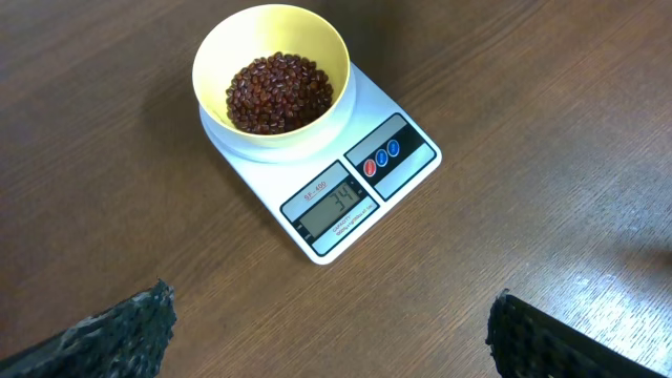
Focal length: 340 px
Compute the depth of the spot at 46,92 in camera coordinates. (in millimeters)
351 mm
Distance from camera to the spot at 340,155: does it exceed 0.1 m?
yep
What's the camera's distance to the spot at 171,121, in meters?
0.340 m
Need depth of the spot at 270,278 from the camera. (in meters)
0.291 m
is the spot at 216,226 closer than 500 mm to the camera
yep
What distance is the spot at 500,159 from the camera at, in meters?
0.327 m
